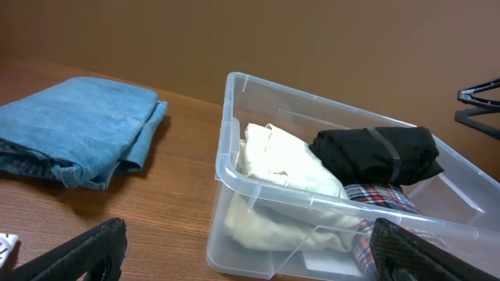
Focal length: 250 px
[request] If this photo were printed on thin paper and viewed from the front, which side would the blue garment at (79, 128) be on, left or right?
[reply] Left
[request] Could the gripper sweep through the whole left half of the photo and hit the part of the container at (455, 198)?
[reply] No
